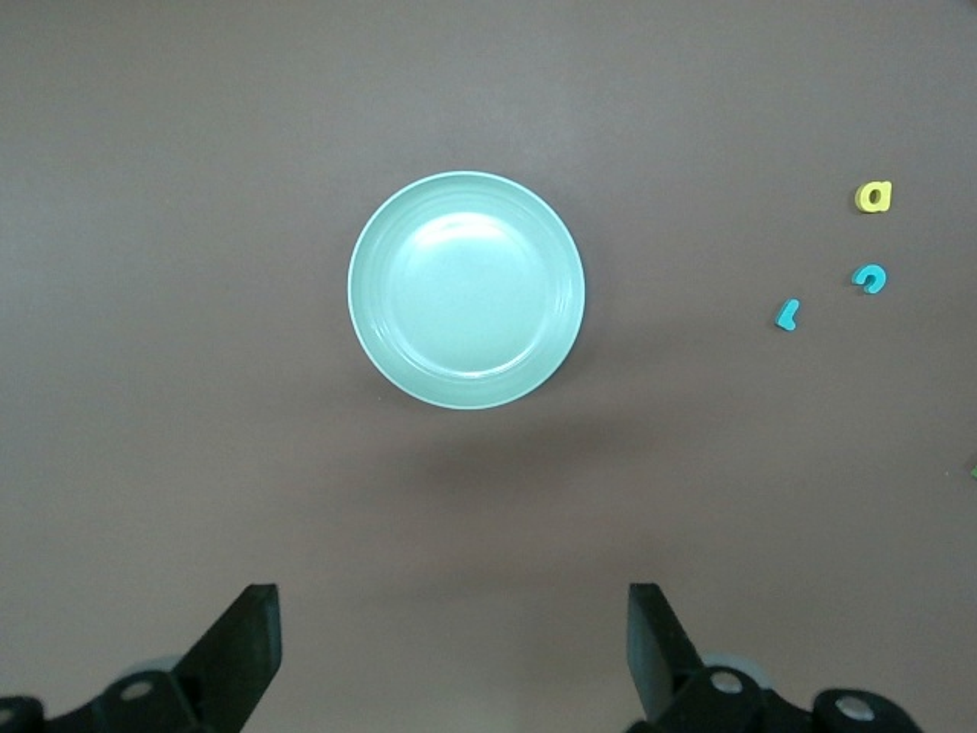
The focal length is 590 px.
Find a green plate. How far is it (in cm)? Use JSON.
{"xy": [466, 290], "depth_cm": 50.6}
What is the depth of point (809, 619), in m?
0.578
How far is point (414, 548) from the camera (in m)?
0.568
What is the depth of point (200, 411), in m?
0.541
